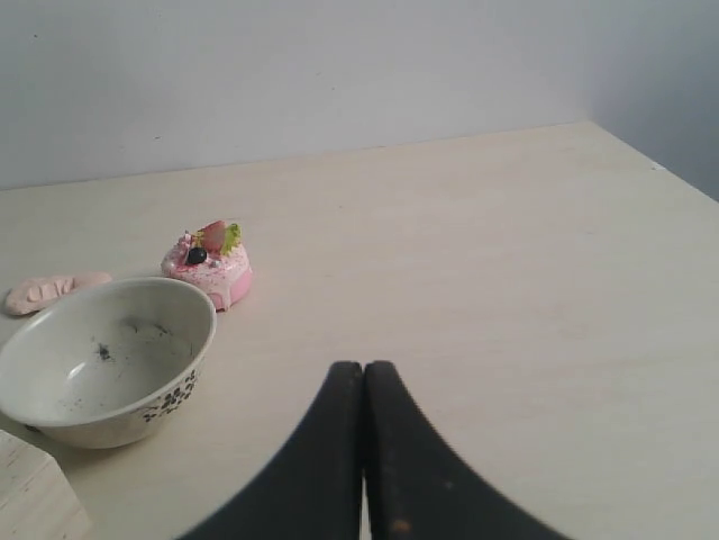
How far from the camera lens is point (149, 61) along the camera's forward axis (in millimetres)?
598

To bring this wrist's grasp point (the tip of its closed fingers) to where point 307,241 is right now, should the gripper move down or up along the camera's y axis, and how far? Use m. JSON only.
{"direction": "up", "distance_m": 0.040}

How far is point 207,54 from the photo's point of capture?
60.2 centimetres

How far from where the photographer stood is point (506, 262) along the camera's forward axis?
465 mm

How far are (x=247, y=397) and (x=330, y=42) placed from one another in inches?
16.30

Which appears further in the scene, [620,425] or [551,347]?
[551,347]

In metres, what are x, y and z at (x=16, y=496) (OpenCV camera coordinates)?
(-0.147, 0.107, 0.240)

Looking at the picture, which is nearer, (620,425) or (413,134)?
(620,425)

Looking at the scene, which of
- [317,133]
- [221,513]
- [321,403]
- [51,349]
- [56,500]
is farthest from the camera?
[317,133]

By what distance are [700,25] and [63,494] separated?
77.6 centimetres

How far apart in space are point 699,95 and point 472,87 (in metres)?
0.304

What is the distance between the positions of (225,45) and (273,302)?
0.315 meters

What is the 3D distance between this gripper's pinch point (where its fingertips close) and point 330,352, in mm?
271

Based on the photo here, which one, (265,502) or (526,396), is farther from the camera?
(526,396)

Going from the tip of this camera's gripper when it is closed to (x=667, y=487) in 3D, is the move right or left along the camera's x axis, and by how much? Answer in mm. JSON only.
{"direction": "right", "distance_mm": 158}

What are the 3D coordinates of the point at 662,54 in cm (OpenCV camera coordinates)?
(36.8, -23.4, 67.6)

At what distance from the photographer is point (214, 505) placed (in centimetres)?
29.5

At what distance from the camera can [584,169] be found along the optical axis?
1.983 ft

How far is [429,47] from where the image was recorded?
63.1cm

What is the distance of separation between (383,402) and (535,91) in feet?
2.158

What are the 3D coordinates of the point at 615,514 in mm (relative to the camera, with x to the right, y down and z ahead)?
(128, 132, 278)

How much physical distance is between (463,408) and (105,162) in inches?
20.31

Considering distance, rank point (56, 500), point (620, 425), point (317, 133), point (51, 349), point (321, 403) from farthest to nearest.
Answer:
point (317, 133) → point (51, 349) → point (620, 425) → point (56, 500) → point (321, 403)

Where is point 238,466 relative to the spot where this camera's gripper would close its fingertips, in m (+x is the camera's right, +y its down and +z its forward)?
(-0.069, 0.089, 0.195)

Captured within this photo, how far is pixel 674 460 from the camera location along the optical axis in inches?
11.85

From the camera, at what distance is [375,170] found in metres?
0.637

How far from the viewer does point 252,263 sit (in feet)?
1.597
